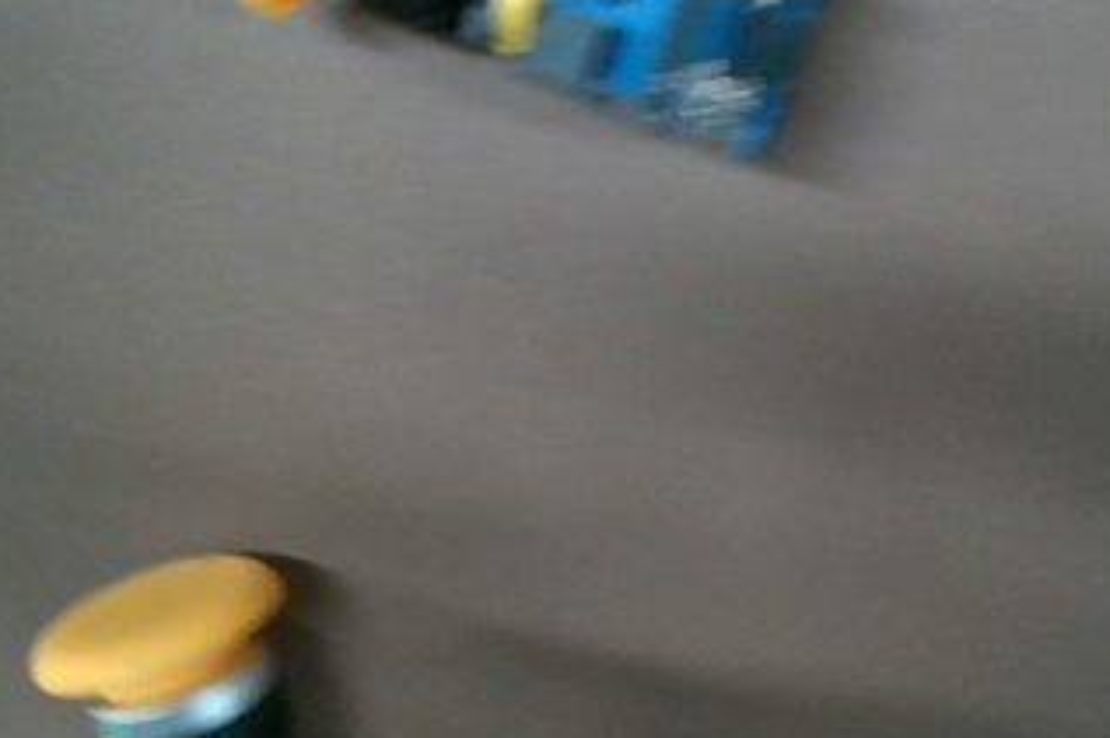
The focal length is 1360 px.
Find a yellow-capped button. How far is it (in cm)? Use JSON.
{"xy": [169, 631], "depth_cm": 21.2}
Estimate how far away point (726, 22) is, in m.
0.175
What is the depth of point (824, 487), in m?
0.218
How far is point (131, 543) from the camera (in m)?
0.236
